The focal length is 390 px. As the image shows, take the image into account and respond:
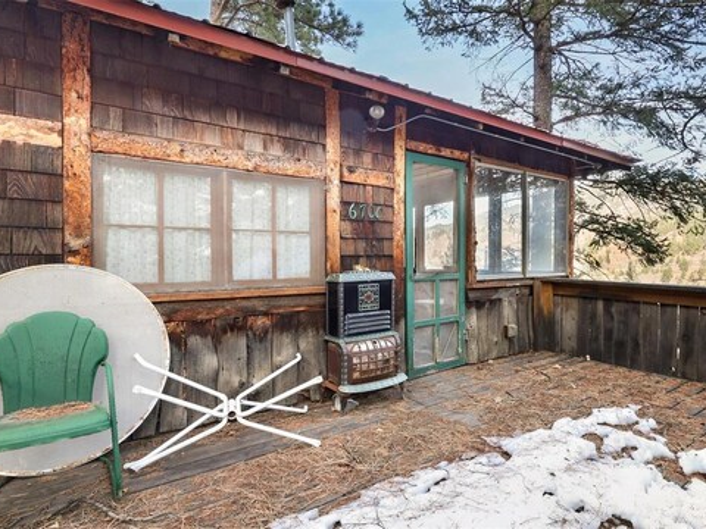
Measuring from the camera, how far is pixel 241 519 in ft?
5.68

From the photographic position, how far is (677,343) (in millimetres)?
3865

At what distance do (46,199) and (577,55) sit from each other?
275 inches

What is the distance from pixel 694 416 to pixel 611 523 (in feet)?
6.06

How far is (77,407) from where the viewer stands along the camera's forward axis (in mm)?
1935

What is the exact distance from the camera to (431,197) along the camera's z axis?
164 inches

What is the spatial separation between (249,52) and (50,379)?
2.22 m

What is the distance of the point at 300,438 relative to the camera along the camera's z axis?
240 cm

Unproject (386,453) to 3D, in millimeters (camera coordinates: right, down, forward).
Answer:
(197, 1116, 2329)

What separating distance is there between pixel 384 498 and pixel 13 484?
1.92m

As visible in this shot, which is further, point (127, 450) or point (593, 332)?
point (593, 332)

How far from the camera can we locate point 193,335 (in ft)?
8.97

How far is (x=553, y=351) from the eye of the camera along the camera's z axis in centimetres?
484

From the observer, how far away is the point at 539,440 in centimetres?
241

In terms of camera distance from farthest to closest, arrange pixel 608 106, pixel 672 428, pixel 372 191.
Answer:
1. pixel 608 106
2. pixel 372 191
3. pixel 672 428

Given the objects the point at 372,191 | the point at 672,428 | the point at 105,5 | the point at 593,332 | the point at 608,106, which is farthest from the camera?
the point at 608,106

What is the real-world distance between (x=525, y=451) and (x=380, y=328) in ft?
4.50

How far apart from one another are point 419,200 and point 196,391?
106 inches

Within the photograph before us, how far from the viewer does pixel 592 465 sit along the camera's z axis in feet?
6.87

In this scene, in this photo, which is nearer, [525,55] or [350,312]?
[350,312]

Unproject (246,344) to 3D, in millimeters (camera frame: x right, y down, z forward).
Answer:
(-794, 598, 2952)

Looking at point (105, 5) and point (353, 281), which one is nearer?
point (105, 5)

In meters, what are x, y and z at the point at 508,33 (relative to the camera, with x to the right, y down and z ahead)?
(2.36, -3.52, 5.98)
